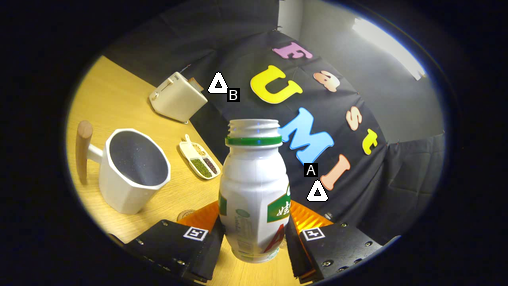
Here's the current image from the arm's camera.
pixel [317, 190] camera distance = 72.8cm
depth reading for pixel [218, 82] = 71.7cm
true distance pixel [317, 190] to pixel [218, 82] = 101.8cm
